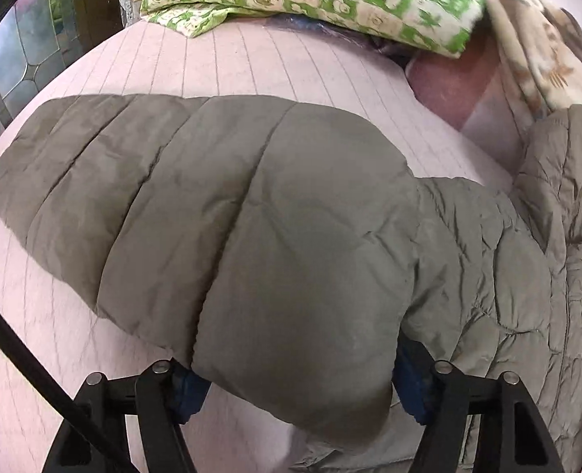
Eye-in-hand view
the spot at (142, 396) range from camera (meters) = 0.05
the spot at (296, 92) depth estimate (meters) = 0.21
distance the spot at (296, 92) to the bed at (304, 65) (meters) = 0.06
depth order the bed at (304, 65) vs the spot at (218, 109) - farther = bed at (304, 65)
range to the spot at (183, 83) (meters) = 0.20
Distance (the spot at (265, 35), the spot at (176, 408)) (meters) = 0.36
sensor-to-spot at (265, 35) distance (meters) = 0.25
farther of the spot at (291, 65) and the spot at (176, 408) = spot at (291, 65)
